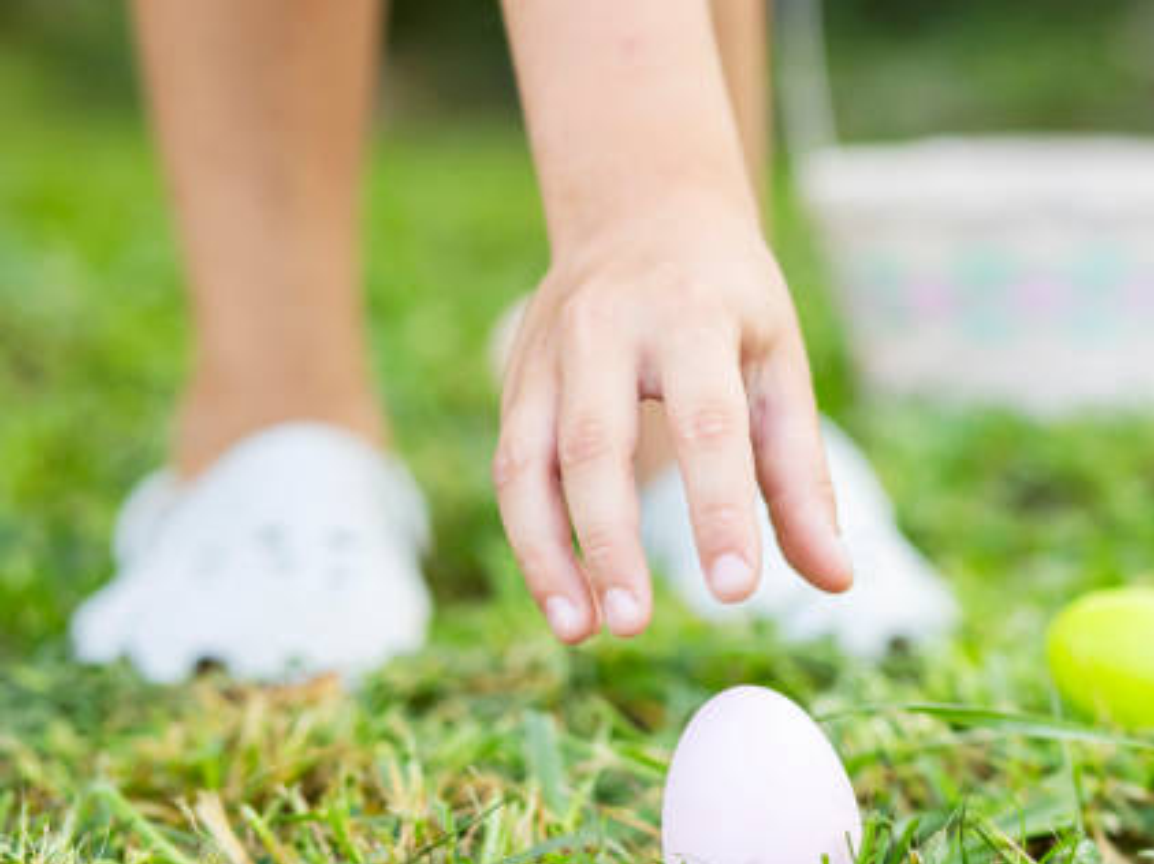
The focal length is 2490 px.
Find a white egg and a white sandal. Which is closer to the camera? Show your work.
White egg: pixel (758, 818), depth ≈ 48.7 cm
White sandal: pixel (266, 564), depth ≈ 70.9 cm
Depths: 48.7 < 70.9
Closer to the camera: white egg
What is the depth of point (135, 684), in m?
0.657
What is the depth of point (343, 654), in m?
0.691
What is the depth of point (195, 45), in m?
0.761
